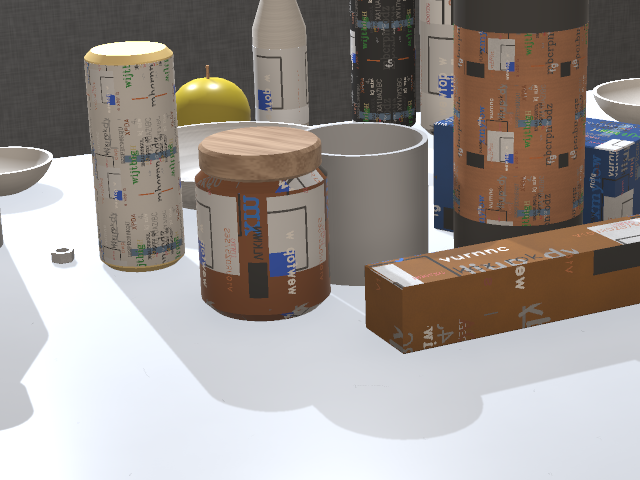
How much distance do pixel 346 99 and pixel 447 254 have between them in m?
3.356

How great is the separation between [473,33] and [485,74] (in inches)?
0.93

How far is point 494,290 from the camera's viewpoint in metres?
0.785

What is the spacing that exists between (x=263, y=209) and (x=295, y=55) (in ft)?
1.306

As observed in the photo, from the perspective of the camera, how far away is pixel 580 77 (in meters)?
0.832

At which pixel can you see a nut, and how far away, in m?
[62, 255], 0.925 m

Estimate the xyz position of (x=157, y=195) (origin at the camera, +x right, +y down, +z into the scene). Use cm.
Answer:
(-9.8, -2.7, 89.2)

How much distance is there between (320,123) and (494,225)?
3.297m

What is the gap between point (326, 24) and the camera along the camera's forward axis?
159.50 inches

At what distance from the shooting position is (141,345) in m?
0.794

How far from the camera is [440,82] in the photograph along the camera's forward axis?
3.874ft

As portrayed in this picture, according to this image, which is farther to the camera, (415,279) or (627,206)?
(627,206)

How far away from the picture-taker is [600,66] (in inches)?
175.99

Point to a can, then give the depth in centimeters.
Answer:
(135,155), 88.0 centimeters

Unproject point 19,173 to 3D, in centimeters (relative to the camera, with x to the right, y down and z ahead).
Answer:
(-21.3, -4.7, 105.4)

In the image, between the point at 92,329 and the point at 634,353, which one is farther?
the point at 92,329

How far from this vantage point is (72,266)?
92.1cm

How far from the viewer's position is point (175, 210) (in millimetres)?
906

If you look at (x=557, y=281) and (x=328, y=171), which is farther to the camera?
(x=328, y=171)
